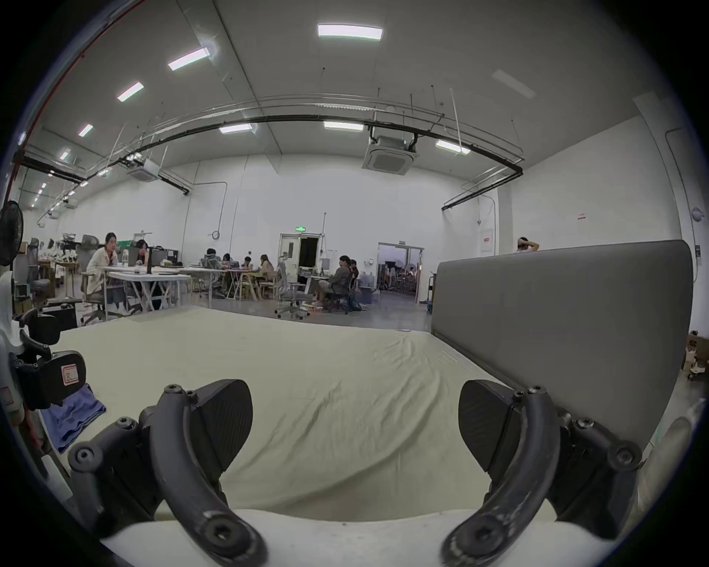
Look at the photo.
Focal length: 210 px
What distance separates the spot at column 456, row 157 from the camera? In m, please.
6.00 m
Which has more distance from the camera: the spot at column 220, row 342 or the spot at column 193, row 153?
the spot at column 193, row 153
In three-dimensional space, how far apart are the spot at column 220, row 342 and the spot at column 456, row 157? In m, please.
8.21 m
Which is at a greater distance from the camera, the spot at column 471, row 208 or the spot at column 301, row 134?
the spot at column 471, row 208
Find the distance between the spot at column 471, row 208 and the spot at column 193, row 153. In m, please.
11.86 m
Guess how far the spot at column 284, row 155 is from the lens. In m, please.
6.88 m
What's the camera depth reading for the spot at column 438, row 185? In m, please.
7.51 m
